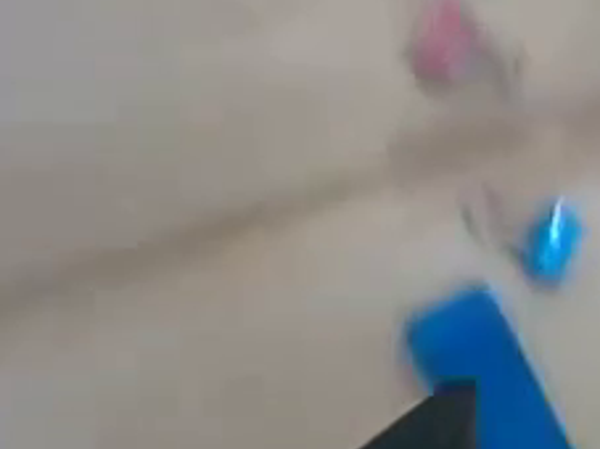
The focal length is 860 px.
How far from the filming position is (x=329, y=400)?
0.180m

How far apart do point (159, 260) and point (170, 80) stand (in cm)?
3.6

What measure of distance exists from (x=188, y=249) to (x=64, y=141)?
0.099ft

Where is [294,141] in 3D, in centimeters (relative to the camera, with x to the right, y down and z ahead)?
(0.0, -1.7, 18.3)

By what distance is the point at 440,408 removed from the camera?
94mm

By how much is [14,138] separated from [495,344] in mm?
101

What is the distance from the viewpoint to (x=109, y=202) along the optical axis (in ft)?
0.589

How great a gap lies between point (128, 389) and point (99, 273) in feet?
0.076

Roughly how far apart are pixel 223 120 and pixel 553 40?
0.075 meters

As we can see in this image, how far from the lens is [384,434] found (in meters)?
0.088

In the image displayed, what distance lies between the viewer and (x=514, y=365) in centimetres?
17.8

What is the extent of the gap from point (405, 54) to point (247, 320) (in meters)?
0.065

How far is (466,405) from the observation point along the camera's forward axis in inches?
3.71

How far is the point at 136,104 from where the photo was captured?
0.181 meters

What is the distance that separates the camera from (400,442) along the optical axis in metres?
0.084

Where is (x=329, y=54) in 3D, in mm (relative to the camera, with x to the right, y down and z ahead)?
(7, -35, 185)

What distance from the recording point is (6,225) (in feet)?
0.583

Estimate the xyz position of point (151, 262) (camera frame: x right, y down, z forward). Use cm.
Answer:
(-2.7, 0.8, 17.9)
